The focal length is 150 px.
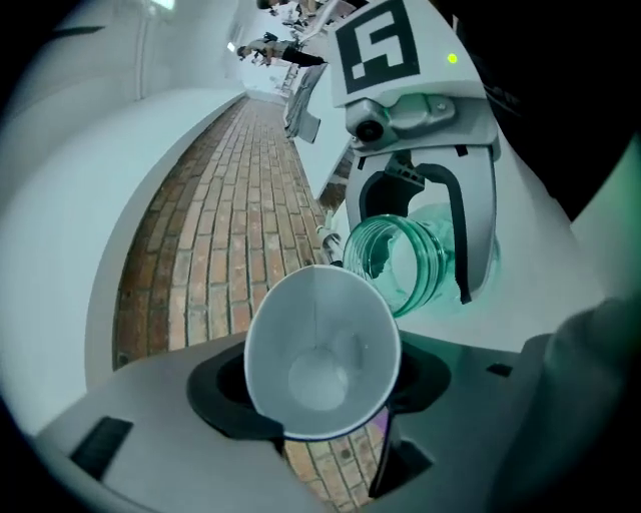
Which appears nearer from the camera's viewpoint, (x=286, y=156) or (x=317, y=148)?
(x=317, y=148)

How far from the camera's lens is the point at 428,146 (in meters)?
0.065

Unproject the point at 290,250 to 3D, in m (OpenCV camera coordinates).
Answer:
(-0.095, -0.013, 0.523)

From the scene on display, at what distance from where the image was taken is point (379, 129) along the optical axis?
0.073 metres

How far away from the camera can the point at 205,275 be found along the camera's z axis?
14.53 inches

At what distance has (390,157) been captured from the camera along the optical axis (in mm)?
90

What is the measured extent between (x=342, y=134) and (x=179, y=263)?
0.697 metres

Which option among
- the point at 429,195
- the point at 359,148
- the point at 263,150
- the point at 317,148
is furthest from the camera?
the point at 263,150

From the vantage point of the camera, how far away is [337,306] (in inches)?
4.23

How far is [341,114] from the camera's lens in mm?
474

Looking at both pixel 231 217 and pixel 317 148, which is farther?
pixel 317 148

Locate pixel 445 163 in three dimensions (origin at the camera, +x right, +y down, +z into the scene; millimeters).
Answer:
(70, -50, 61)

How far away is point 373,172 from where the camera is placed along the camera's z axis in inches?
4.05

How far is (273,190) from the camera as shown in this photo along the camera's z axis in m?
0.667

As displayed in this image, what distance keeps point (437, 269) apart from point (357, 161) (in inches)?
4.01

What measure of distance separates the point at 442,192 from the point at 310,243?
442mm

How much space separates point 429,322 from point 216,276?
52.1 centimetres

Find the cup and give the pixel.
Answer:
[318,341]
